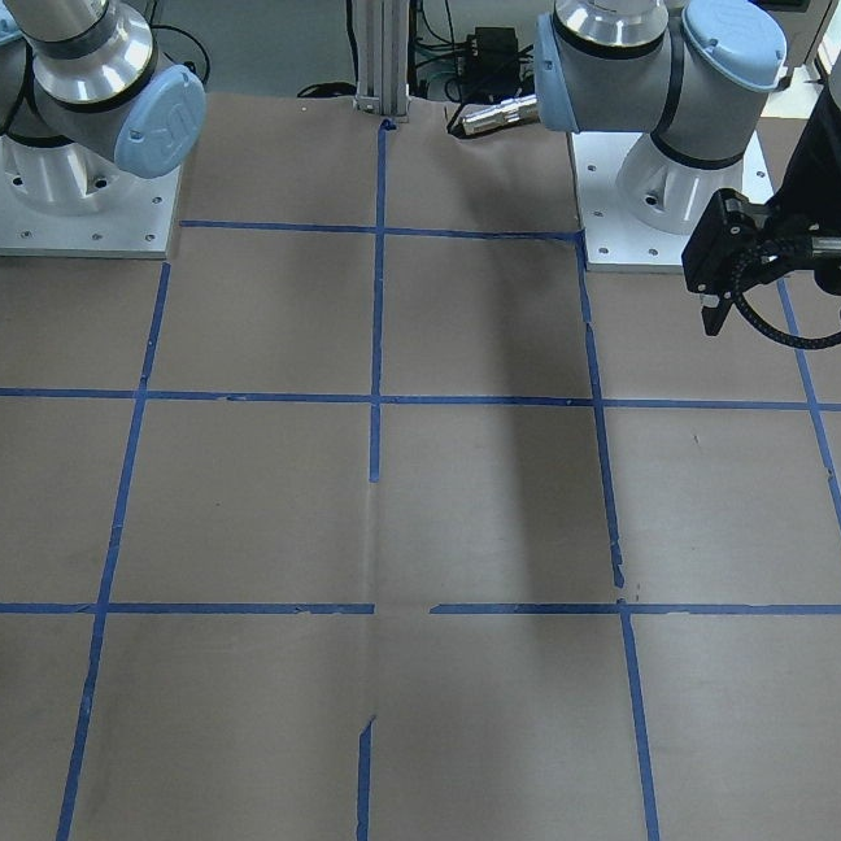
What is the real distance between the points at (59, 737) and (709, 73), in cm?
89.6
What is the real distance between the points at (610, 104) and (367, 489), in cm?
47.6
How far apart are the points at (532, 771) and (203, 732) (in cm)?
29.0
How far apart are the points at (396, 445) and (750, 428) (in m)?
0.38
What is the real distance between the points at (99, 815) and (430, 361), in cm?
54.9
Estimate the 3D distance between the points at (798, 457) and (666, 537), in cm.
17.9
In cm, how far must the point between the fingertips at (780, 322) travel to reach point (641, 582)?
35.6
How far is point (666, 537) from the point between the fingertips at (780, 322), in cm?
35.9
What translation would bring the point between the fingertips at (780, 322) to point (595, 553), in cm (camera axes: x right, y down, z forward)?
-6.9, 17.7, 31.0
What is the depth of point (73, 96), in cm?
83.8
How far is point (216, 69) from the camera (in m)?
2.27
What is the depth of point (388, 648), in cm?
83.2
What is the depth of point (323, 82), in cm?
220.9
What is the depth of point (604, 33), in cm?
88.9
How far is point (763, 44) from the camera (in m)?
0.93
